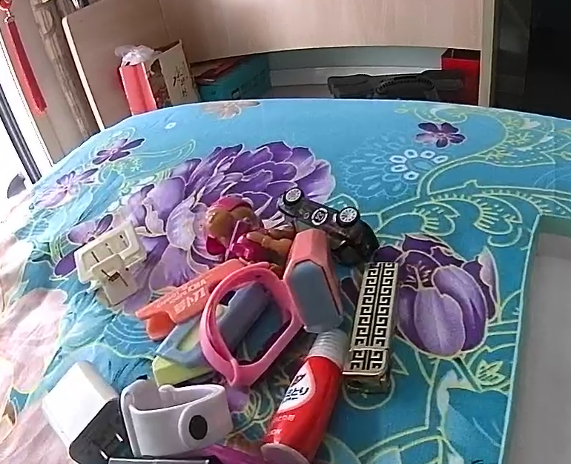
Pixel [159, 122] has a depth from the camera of 0.56 metres.
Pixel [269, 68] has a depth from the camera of 1.81 metres.
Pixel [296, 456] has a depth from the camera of 0.17 metres.
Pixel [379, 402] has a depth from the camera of 0.20 metres.
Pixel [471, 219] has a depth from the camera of 0.29 metres.
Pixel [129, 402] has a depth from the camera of 0.17 metres.
